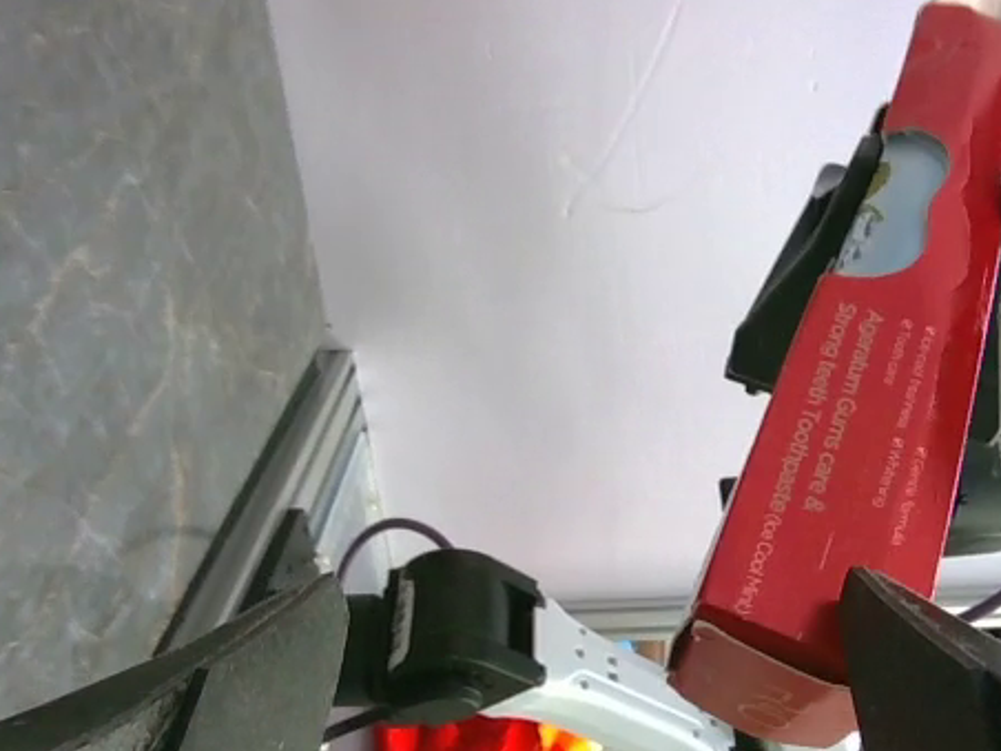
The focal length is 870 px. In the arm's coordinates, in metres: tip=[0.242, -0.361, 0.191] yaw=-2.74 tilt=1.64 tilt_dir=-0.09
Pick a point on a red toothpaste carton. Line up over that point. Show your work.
Red toothpaste carton: at (844, 486)
Spot straight below the gripper: (590, 592)
Offset right in the image ≈ -0.016 m (measured in the arm's xy plane; from this camera angle, the point appears right of the landing spot)
Offset up in the image ≈ 0.010 m
Image right, in the arm's axes = (cos(yaw), sin(yaw)) = (cos(-2.74), sin(-2.74)) = (-0.920, -0.391)
Image up, in the arm's axes = (-sin(yaw), cos(yaw)) = (0.391, -0.920)
Move = offset right × image right + offset up × image up = -0.016 × (-0.920, -0.391) + 0.010 × (0.391, -0.920) = (0.019, -0.003) m
Goal = tip + move = (0.242, -0.361) + (0.019, -0.003) = (0.261, -0.364) m
Distance to move = √(0.019² + (-0.003)²) = 0.019 m
Already lined up (within 0.02 m)? 0.019 < 0.02, so yes
